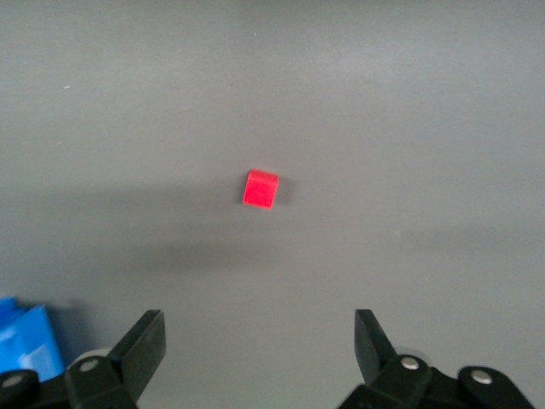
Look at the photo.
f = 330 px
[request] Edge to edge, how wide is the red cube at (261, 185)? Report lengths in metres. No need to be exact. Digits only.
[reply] 0.04
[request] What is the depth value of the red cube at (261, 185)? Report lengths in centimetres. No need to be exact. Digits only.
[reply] 39
